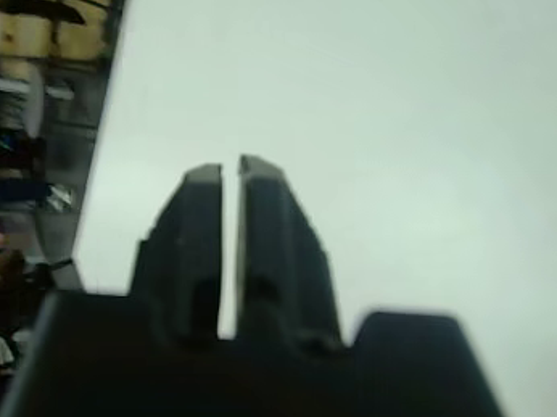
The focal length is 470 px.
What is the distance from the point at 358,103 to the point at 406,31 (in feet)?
0.14

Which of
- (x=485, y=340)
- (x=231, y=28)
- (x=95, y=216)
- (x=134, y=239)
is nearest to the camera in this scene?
(x=485, y=340)

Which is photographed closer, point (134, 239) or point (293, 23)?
point (293, 23)

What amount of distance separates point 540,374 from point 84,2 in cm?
246.0

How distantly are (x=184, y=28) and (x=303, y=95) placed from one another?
17.2cm

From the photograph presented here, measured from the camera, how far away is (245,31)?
13.39 inches

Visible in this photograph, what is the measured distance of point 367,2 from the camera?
0.848 feet

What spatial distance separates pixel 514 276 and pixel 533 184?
3.7 cm

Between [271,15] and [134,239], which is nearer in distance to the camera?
[271,15]

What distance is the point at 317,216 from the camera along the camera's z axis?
0.937ft

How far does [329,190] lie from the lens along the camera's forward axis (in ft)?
0.92

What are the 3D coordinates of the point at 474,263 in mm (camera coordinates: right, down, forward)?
(84, 24, 215)

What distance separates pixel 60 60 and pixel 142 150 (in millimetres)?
2241

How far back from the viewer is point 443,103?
227 mm

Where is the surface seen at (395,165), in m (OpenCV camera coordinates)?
(0.058, -0.022, 0.246)

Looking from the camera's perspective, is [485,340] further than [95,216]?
No

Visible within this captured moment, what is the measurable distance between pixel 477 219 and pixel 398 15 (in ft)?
0.35

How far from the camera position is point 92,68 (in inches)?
95.67

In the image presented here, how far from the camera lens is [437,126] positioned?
229 mm

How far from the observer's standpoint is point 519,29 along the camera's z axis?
0.20 metres

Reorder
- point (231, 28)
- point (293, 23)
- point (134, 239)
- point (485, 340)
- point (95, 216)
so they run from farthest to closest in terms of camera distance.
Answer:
point (95, 216), point (134, 239), point (231, 28), point (293, 23), point (485, 340)

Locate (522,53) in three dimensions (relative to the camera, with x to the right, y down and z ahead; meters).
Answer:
(0.096, -0.061, 0.201)

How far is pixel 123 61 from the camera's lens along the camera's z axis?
20.04 inches
